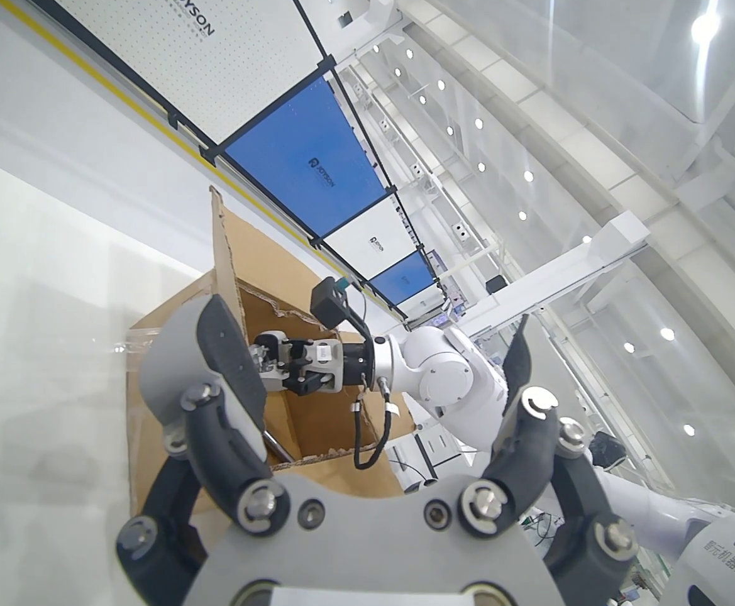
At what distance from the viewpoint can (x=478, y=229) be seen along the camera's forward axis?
715.4cm

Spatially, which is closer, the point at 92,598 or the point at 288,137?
the point at 92,598

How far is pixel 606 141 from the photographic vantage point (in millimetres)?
4685

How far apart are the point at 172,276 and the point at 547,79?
7.051 metres

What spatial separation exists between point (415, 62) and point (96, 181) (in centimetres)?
820.2

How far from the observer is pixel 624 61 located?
12.175 ft

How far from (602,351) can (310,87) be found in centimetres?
724.1

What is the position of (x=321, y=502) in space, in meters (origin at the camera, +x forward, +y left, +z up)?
(0.062, 0.010, -0.042)

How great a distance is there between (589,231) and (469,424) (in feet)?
21.120

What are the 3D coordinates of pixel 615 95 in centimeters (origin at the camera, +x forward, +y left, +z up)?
(413.4, -374.8, 314.6)

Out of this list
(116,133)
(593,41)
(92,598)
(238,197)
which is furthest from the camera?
(593,41)

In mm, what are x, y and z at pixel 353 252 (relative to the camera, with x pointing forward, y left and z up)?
(3945, 183, 665)

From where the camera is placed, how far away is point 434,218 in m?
7.062

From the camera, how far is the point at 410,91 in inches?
289.02

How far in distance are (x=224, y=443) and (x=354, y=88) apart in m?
8.893

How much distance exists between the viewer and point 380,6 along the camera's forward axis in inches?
237.95

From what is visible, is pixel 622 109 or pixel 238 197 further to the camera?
pixel 622 109

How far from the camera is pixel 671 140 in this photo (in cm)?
370.5

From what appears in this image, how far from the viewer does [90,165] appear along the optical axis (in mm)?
1272

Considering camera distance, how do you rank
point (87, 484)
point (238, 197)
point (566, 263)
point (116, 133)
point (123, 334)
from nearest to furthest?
point (87, 484) → point (123, 334) → point (116, 133) → point (238, 197) → point (566, 263)

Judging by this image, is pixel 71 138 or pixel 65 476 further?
pixel 71 138

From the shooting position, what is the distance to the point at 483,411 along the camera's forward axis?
1.286 feet

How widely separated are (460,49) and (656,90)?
12.633 feet
